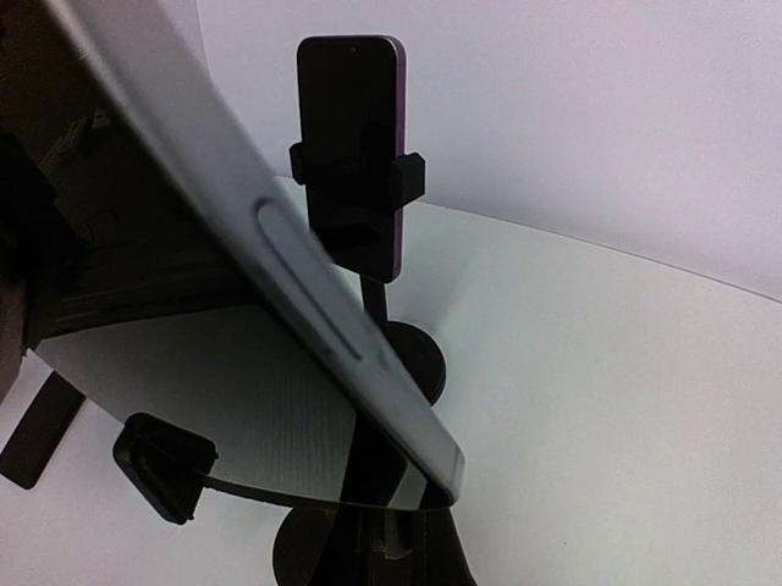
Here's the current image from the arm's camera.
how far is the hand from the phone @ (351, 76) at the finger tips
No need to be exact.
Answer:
20 cm.
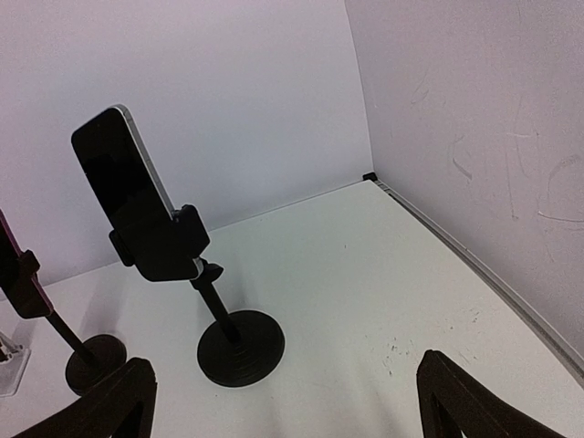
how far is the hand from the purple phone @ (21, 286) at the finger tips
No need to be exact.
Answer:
36 cm.
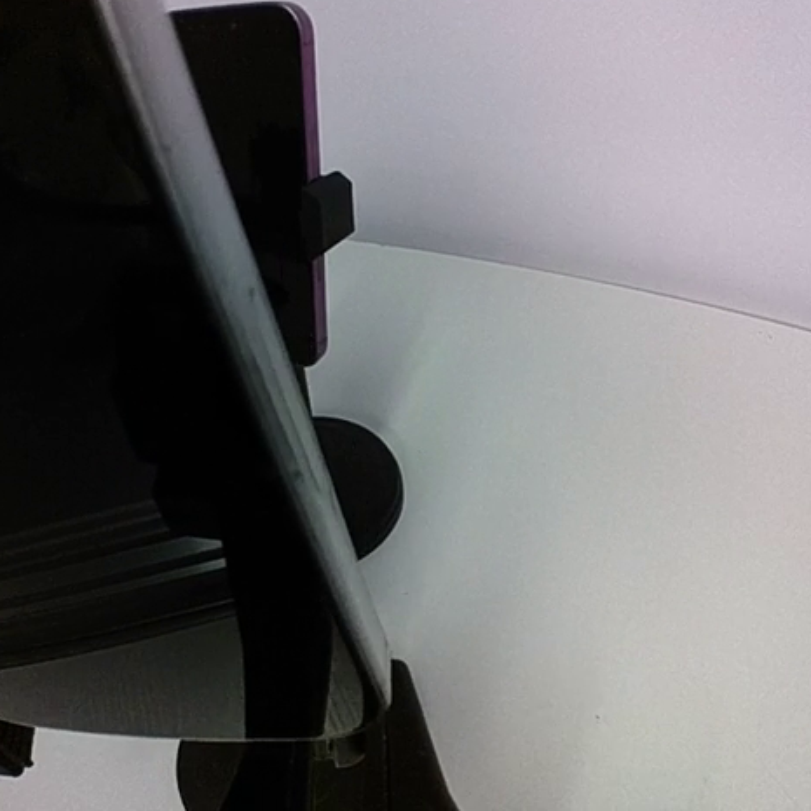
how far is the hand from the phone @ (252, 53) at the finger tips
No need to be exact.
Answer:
19 cm.
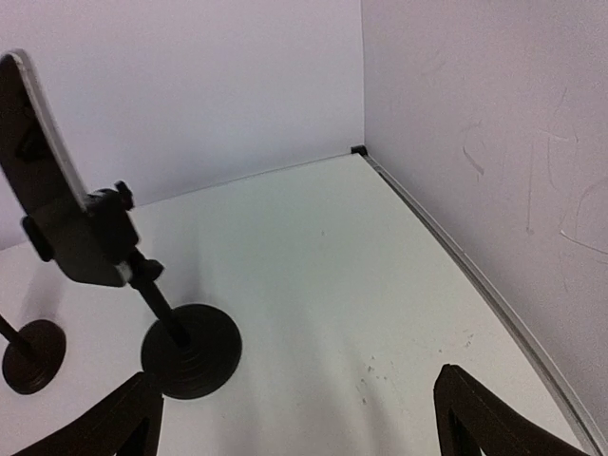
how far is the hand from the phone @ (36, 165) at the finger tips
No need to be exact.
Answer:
16 cm.
